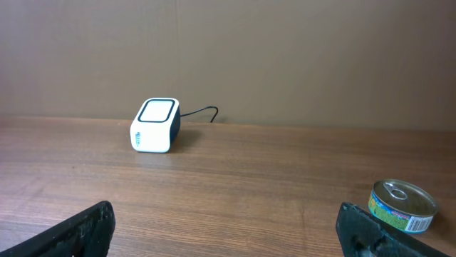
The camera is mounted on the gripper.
1. Work out how far the can is from the camera's viewpoint.
A) 52 centimeters B) 18 centimeters C) 90 centimeters D) 30 centimeters
D)
2. How far should you strafe to line up with the can?
A) right by 23 centimeters B) left by 23 centimeters
A)
